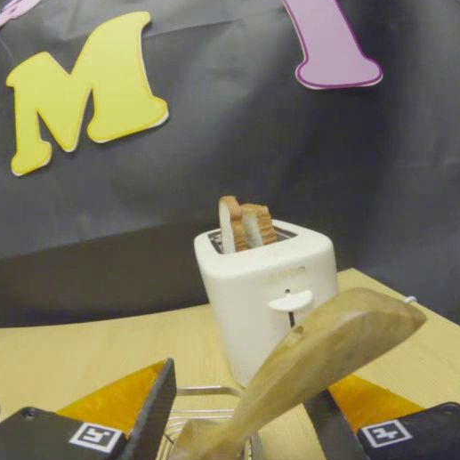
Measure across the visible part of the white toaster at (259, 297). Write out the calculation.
Real span ~ 12.2 cm
Endpoints: (213, 312), (337, 274)
Span in the image = sqrt((337 - 213)**2 + (312 - 274)**2) = 130 px
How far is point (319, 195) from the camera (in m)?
0.465
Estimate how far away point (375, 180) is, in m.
0.453
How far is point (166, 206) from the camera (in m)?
0.449
